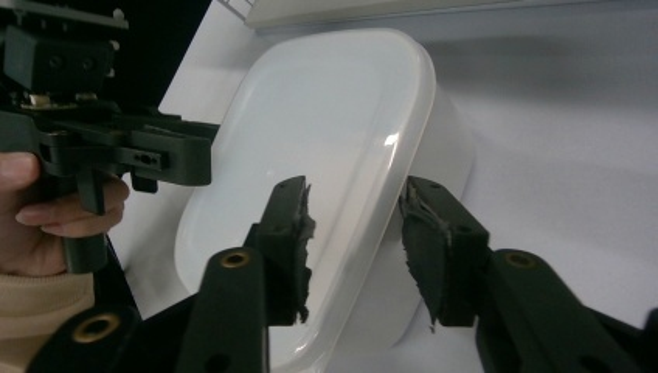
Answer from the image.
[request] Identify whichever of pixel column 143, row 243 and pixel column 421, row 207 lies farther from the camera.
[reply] Pixel column 143, row 243.
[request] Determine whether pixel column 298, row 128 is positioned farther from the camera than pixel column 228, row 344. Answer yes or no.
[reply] Yes.
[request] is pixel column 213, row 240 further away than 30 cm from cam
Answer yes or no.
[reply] No.
